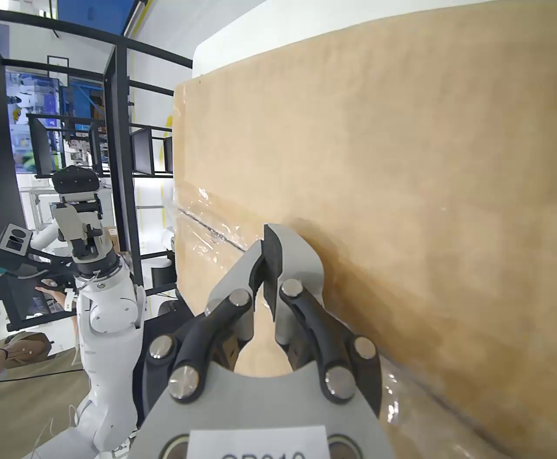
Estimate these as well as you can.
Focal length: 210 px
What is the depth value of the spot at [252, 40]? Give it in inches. Around 13.8 inches.
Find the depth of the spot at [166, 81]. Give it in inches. Its depth is about 83.6 inches.
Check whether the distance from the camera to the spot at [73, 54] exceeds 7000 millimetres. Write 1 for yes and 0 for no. 0
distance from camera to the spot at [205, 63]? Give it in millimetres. It's roughly 475 millimetres from the lens.
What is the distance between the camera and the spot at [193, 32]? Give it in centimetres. Somewhere near 165.3 centimetres.
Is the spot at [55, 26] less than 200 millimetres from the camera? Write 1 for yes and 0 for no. 0
